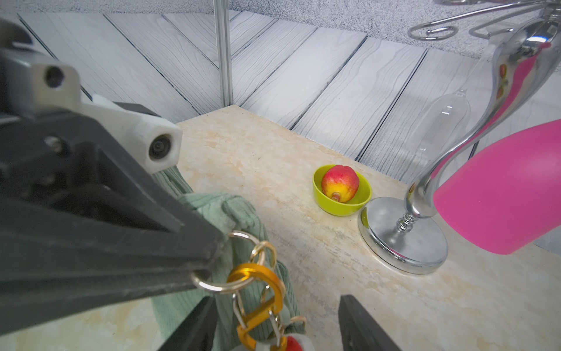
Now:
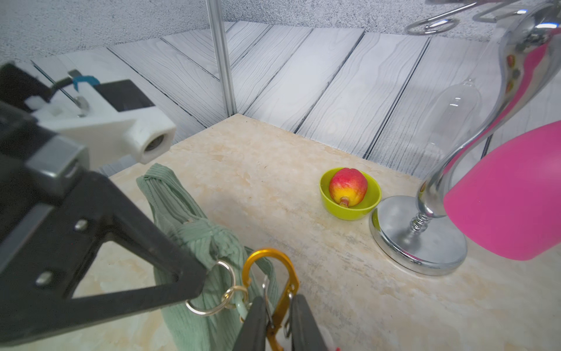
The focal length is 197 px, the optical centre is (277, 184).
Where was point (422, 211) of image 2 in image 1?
[409, 212]
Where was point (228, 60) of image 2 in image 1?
[229, 49]
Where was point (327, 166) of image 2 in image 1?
[320, 164]
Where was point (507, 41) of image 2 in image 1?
[501, 52]
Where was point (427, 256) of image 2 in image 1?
[411, 254]
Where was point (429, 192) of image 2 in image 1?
[417, 192]
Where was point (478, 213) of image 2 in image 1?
[465, 208]
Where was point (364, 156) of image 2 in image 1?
[356, 159]
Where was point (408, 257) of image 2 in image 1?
[393, 254]
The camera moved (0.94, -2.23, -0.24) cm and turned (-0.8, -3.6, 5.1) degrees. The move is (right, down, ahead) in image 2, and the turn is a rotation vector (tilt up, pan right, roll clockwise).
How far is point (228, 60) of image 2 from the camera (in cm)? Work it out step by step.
Same point in image 1: (229, 49)
Lens distortion: small, but non-square pixels can throw off triangulation
Depth ≈ 59.5 cm
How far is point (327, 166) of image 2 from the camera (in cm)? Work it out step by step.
Same point in image 1: (320, 164)
Lens distortion: small
Without the rotation = (320, 164) rotated by (0.8, 3.6, -5.1) degrees = (331, 157)
Shift in y = 157 - 166 = -9 px, too small to triangulate
Depth ≈ 47.3 cm
